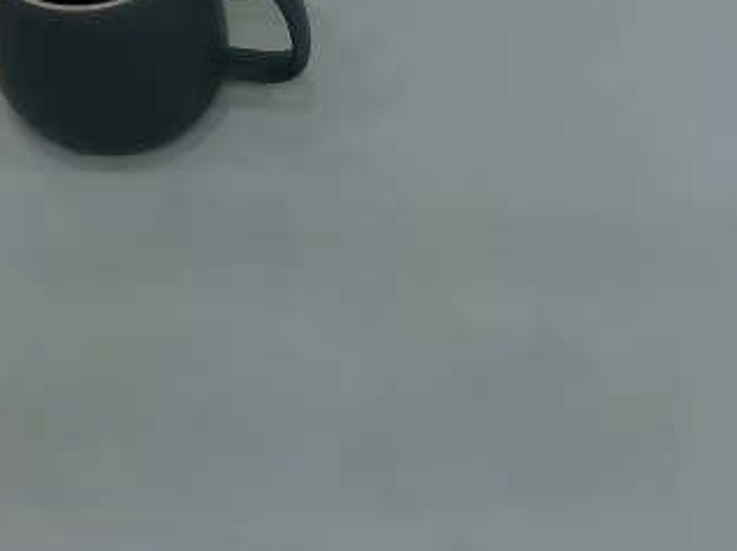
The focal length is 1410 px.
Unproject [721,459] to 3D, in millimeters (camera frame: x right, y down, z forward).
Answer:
(128, 67, 515)

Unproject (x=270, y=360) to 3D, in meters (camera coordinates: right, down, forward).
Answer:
(-0.037, 0.032, 0.527)

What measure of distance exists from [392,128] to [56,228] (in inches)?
5.65

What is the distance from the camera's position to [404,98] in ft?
1.96

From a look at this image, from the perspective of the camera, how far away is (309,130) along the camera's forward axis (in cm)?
58.5

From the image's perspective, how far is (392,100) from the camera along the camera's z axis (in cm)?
59.5

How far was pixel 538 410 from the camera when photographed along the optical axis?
52.1 cm

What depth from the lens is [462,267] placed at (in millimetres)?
553

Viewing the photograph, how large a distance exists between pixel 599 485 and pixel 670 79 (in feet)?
0.64

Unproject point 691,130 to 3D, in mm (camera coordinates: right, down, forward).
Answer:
(134, -60, 594)

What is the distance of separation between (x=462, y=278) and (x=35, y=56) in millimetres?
183

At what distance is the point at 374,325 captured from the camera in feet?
1.76

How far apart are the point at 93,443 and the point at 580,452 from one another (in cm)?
17.6

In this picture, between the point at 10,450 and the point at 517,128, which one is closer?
the point at 10,450

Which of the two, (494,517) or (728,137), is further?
(728,137)

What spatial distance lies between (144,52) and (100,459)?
0.15 m

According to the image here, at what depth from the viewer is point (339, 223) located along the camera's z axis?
561 mm

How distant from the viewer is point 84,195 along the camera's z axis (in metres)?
0.56

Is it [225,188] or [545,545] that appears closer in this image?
[545,545]

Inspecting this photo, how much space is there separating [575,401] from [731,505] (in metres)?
0.07

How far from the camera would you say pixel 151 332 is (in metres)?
0.53
